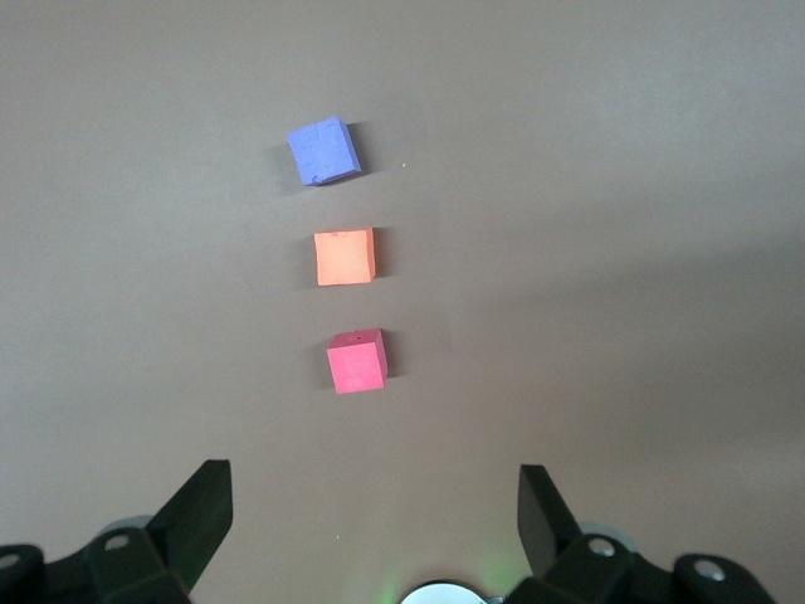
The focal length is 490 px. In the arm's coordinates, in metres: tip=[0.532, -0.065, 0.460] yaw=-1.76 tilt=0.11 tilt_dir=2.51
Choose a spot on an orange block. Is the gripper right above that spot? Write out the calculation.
Orange block: pixel (345, 252)
Going straight down, the gripper lands at: (416, 287)
Gap right in the picture: about -0.078 m
Gap up in the picture: about 0.050 m
Picture right, in the arm's axes = (cos(yaw), sin(yaw)) = (cos(-1.76), sin(-1.76)) = (-0.188, -0.982)
Picture up, in the arm's axes = (-sin(yaw), cos(yaw)) = (0.982, -0.188)
Move = gap right * picture right + gap up * picture up = -0.078 * (-0.188, -0.982) + 0.050 * (0.982, -0.188) = (0.064, 0.067) m
Goal = tip + move = (0.532, -0.065) + (0.064, 0.067) = (0.596, 0.002) m
Length of the move = sqrt(0.064^2 + 0.067^2) = 0.093 m
Lined up (within 0.02 m)? 0.093 >= 0.02, so no
